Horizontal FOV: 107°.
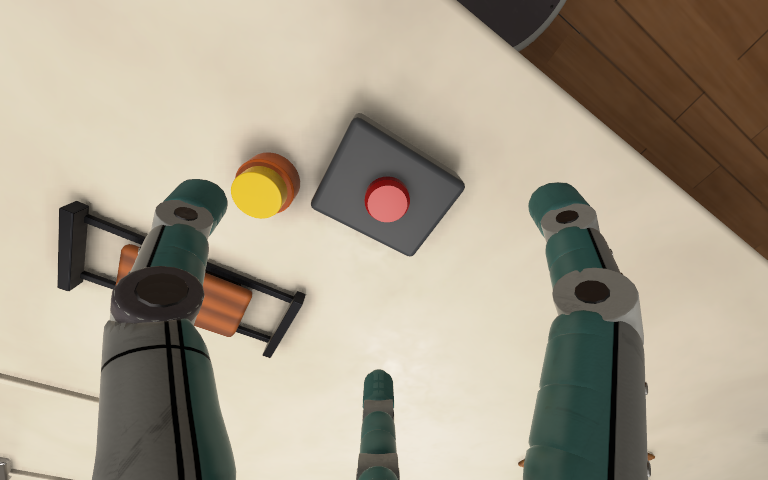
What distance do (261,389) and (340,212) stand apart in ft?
1.589

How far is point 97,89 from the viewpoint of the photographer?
1.035ft

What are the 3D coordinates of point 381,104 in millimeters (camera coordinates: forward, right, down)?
(327, -3, -156)

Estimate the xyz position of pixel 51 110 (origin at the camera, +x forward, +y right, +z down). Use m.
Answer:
(0.326, -0.381, -0.148)

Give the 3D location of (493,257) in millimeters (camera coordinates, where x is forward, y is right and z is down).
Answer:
(439, 169, 27)

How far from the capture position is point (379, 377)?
146mm

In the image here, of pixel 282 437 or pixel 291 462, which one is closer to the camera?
pixel 282 437

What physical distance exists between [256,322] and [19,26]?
444mm

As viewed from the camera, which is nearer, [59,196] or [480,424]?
[59,196]

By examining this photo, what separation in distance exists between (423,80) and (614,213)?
1.075ft

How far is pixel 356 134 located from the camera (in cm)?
29.6

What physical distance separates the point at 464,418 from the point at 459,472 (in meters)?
0.290

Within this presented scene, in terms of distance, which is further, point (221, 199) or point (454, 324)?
point (454, 324)

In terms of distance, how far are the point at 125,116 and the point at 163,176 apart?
0.073m

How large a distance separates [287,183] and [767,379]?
41.17 inches

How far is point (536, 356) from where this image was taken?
56.1 centimetres

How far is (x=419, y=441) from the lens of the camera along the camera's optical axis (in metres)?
0.725

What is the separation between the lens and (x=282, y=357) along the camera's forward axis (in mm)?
551

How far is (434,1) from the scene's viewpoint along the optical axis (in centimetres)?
28.1

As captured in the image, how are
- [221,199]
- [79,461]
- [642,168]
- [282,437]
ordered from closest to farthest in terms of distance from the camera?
[221,199] → [642,168] → [282,437] → [79,461]

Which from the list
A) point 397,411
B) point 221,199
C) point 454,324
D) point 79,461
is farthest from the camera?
point 79,461

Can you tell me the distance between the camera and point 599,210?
0.400 metres

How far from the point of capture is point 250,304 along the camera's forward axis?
480 mm
